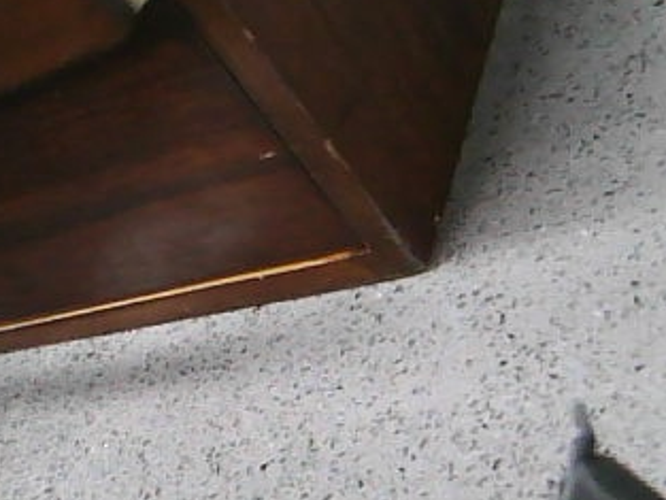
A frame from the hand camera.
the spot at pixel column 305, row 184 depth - 29.9 cm
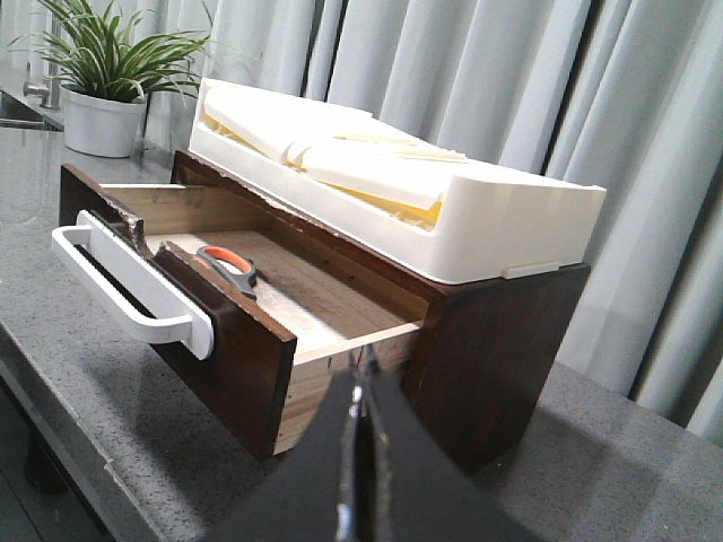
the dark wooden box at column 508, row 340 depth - 46.6 cm
